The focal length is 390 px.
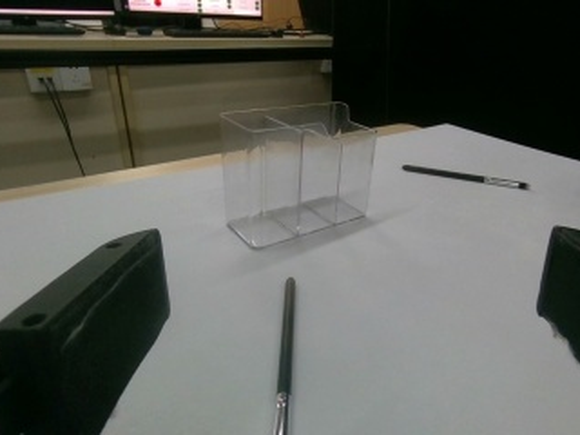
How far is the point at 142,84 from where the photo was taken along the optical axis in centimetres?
143.0

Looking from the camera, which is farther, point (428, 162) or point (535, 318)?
point (428, 162)

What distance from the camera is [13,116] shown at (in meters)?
1.242

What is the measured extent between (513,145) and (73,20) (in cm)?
165.4

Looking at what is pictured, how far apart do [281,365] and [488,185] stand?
36.8 centimetres

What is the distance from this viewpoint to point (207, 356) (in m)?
0.227

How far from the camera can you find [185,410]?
19.6 centimetres

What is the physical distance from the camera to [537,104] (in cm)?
103.8

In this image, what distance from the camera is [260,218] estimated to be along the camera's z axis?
0.314 metres

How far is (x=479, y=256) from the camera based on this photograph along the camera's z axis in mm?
324

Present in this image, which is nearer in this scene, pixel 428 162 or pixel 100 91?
pixel 428 162

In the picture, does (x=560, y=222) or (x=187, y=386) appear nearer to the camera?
(x=187, y=386)

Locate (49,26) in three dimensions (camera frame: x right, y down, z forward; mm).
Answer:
(-870, -695, 1475)

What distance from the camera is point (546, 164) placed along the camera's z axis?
0.535m

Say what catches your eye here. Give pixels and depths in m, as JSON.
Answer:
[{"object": "organizer", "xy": [299, 171], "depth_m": 0.308}, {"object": "brush", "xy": [287, 345], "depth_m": 0.231}]

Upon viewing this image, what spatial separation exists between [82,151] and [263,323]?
137.2 centimetres

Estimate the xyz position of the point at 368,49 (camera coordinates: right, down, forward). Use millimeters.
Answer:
(292, -619, 1432)

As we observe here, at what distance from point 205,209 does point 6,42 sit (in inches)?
34.96
